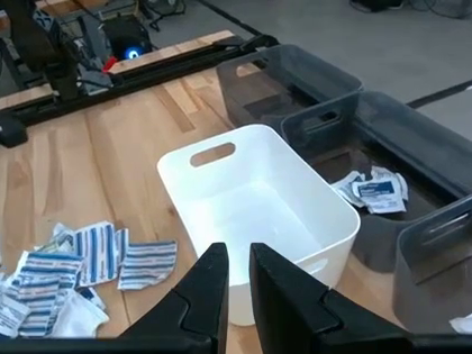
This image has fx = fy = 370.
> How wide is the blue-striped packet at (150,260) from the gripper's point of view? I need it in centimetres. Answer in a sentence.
The true width of the blue-striped packet at (150,260) is 5.9 centimetres.
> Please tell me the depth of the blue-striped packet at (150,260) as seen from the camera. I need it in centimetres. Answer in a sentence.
In this image, the depth of the blue-striped packet at (150,260) is roughly 40.3 centimetres.
